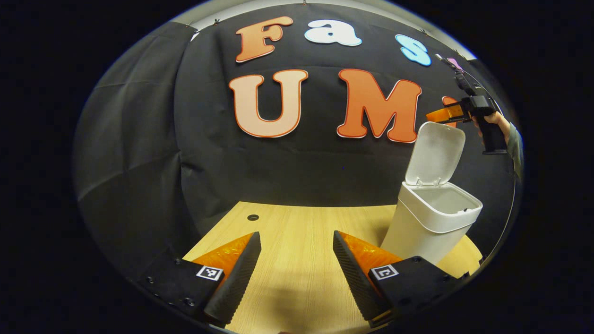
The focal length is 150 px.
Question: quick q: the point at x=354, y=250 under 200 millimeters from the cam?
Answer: Yes.

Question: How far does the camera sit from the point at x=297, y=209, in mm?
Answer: 686 millimeters.

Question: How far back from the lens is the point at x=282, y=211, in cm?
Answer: 66.6 centimeters.

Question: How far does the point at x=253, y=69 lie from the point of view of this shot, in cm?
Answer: 49.9 centimeters.

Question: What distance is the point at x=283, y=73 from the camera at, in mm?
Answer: 498 millimeters.

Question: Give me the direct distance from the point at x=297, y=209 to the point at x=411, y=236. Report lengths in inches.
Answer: 20.8 inches.

